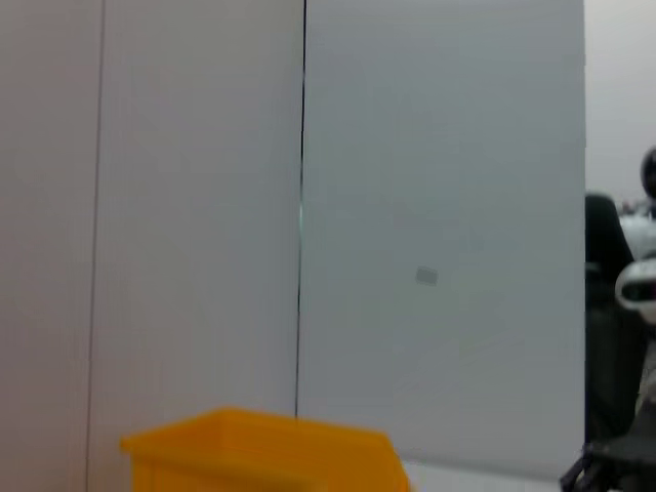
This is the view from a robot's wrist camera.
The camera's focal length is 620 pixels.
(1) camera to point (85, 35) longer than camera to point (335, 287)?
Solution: no
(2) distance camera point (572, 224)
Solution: 80.9 cm
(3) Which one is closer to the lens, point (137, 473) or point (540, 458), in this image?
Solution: point (137, 473)
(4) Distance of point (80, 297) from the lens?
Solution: 58.3 cm
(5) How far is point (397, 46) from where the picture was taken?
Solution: 91.1 cm
